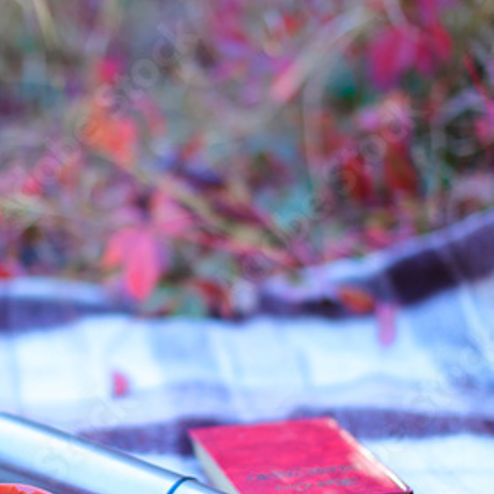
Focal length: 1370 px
**Question:** I'd like the distance from the camera to the red book cover.
A. 42 inches
B. 69 inches
**Answer:** A

**Question:** Tell me the distance from the camera to the red leaf at (x=137, y=259).
A. 126 inches
B. 59 inches
**Answer:** B

